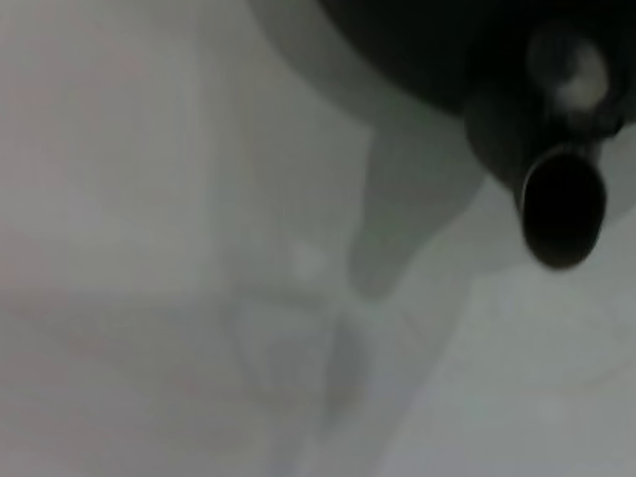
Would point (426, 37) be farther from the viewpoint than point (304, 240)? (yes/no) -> no
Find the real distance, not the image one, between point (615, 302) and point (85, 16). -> about 16.3 cm
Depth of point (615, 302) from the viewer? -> about 23.7 cm
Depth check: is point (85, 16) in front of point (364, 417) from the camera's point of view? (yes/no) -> no
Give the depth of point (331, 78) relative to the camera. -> about 25.9 cm
